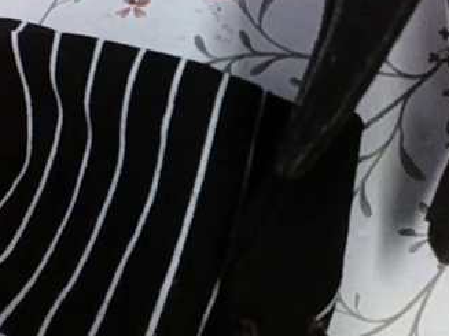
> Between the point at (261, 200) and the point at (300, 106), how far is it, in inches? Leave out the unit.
1.2
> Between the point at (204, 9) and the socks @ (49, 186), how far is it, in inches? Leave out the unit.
2.7
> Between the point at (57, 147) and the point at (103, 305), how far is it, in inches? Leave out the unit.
1.7
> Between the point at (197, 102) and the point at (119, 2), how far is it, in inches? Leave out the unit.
1.9
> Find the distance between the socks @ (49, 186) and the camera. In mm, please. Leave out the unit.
115
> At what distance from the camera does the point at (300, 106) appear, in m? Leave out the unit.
0.081
